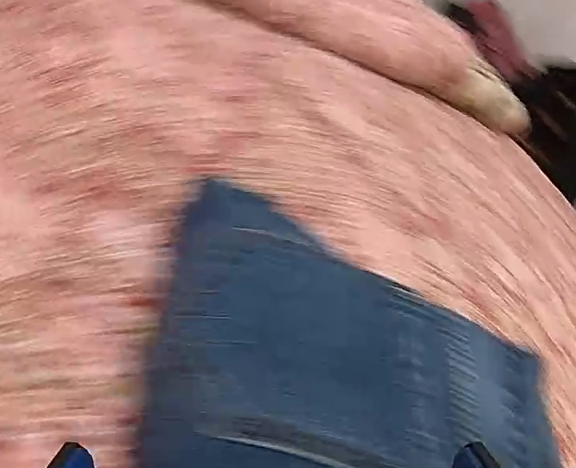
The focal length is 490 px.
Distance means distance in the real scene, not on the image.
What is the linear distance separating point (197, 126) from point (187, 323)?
22.2cm

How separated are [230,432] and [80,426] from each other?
5.9cm

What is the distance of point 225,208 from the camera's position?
0.283m

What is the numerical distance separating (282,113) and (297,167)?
0.108 meters

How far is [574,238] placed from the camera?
1087 mm

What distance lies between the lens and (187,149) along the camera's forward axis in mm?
354

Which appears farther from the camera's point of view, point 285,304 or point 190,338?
point 285,304

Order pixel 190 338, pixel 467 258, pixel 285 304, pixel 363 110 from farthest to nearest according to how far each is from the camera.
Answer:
pixel 363 110
pixel 467 258
pixel 285 304
pixel 190 338

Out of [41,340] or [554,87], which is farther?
[554,87]

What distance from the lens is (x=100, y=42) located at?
16.54 inches

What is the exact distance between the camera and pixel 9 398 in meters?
0.156

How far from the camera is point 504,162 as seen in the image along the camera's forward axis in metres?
1.157

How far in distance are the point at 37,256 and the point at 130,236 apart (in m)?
0.058

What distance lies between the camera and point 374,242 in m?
0.406

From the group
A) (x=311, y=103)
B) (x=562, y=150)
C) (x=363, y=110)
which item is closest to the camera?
(x=311, y=103)

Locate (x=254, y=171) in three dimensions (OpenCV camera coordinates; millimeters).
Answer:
(-25, -49, 379)

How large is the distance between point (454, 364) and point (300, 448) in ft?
0.439

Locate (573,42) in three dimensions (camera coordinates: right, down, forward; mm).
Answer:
(1538, -1115, 2227)

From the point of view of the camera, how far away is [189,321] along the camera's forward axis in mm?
211

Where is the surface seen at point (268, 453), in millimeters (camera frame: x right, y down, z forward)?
(-7, 82, 173)

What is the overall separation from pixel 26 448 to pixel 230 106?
0.362 metres

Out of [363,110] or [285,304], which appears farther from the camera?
[363,110]

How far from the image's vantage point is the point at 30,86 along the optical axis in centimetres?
31.3
